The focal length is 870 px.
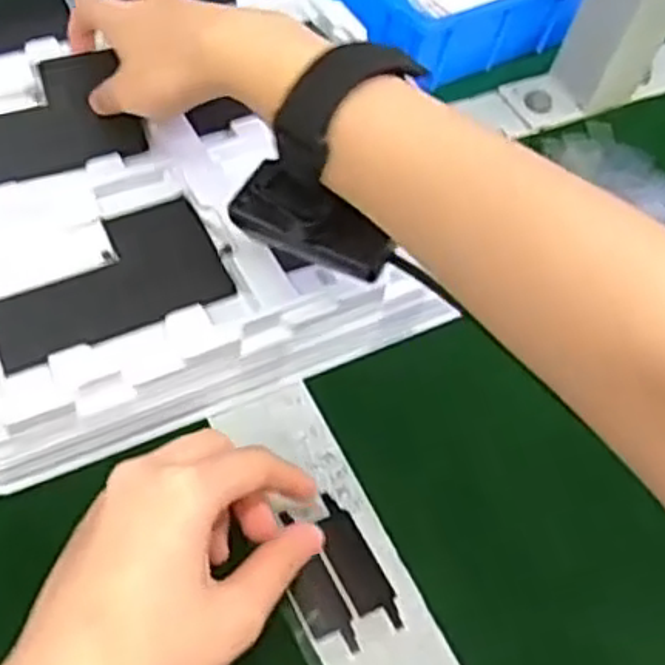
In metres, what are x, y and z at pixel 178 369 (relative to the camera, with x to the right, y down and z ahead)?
(-0.065, 0.015, 0.363)

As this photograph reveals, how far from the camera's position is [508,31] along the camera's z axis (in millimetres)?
551

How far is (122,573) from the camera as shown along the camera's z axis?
0.942 feet

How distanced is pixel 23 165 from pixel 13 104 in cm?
3.9

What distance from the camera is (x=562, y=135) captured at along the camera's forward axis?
552 mm

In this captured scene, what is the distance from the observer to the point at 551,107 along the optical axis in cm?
56.1

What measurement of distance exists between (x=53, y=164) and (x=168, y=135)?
0.061 metres

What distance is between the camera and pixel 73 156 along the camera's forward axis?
1.360 ft

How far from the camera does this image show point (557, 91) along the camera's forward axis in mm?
567

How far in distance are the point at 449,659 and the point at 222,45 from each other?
10.20 inches

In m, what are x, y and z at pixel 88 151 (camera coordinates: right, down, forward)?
(-0.122, -0.090, 0.417)

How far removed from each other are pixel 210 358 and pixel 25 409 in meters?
0.079

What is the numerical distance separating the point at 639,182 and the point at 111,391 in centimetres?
34.7

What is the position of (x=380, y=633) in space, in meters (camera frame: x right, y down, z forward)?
(0.017, 0.118, 0.369)

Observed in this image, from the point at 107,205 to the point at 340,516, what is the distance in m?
0.177

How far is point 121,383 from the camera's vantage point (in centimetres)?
35.4

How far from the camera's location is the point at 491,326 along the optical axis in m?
0.295

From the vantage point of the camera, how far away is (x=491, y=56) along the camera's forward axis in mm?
556
